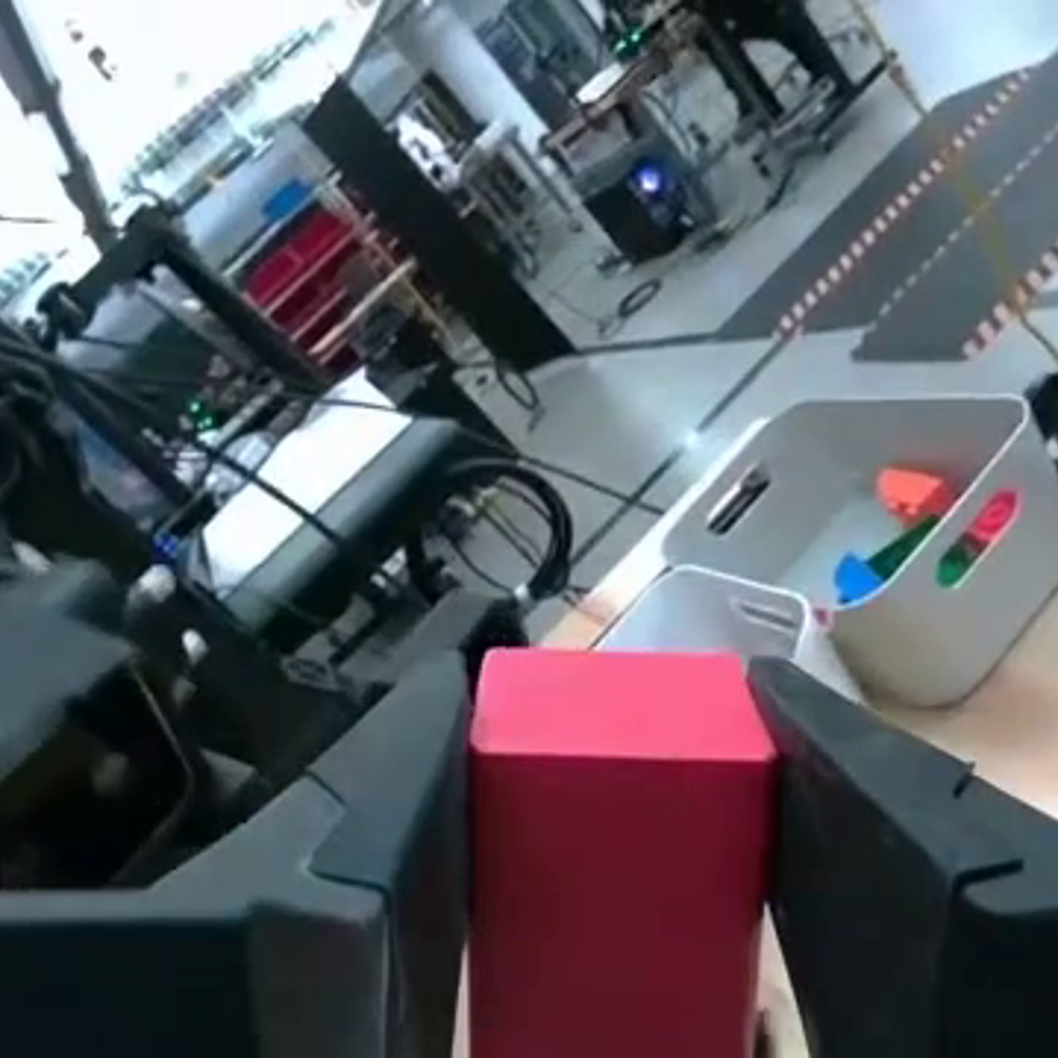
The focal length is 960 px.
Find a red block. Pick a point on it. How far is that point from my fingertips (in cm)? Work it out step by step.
Where the fingertips would meet: pixel (611, 698), depth ≈ 10.9 cm
Red block: pixel (618, 736), depth ≈ 8.9 cm
Ahead = object depth - fingertip depth = 8.9 - 10.9 = -2.0 cm
Right of the fingertips ≈ -0.1 cm
Down from the fingertips ≈ 0.0 cm
Distance = √(ahead² + right² + down²) = √((-2.0)² + (-0.1)² + 0.0²) = 2.0 cm
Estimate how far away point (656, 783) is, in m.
0.086
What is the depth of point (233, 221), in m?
4.265
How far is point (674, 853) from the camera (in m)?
0.086
